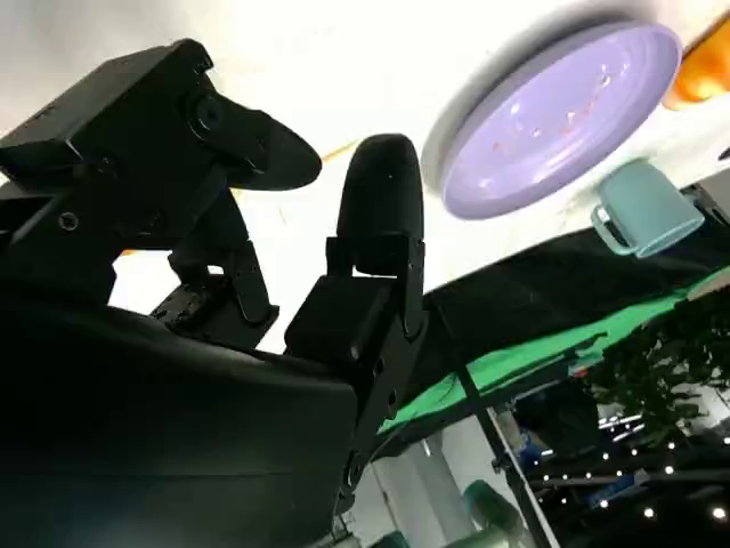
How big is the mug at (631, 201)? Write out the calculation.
Real span ≈ 11.5 cm
Edge pixels: (609, 174), (668, 246)
Span in pixels = √((668 − 609)² + (246 − 174)²) = 93 px
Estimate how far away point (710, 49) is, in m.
0.346
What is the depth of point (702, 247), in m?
0.983
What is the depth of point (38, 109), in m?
0.192
